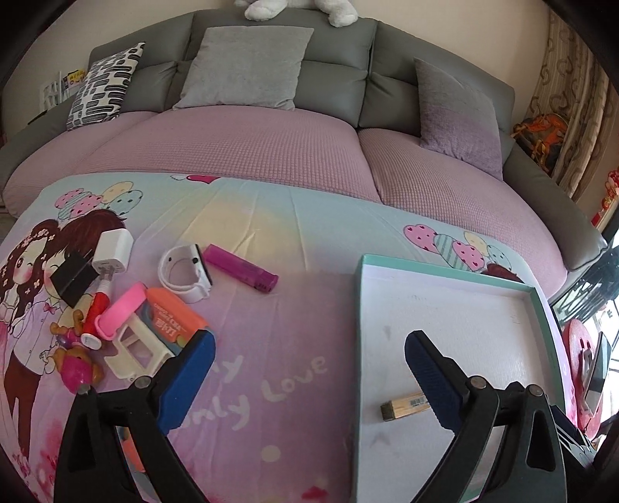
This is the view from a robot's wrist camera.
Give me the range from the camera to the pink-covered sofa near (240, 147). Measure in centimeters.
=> 40.3 centimeters
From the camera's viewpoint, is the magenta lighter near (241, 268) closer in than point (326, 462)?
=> Nope
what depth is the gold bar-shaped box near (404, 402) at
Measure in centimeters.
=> 14.3 centimeters
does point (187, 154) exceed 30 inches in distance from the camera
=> Nope
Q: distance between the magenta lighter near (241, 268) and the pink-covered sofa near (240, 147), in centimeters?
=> 30.4 centimeters
